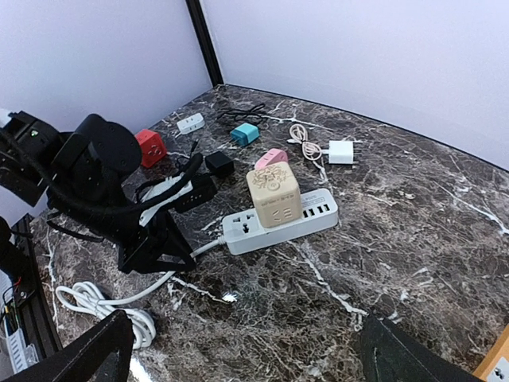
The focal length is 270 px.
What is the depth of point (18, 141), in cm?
19.9
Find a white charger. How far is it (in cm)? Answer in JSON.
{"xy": [343, 151], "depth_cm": 43.5}
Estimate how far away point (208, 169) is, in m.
0.520
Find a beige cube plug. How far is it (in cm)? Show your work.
Location: (273, 195)
Edge pixels: (267, 167), (285, 223)
Size in pixels = sqrt((285 - 267)**2 + (223 - 167)**2) = 59 px
Real size ~ 7.6 cm
Depth = focal length * real size / size in pixels = 270 * 7.6 / 59 = 34.8 cm
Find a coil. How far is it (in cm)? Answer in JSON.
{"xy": [87, 298], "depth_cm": 33.3}
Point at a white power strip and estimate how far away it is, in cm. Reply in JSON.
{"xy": [280, 234], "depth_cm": 35.8}
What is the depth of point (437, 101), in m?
0.415
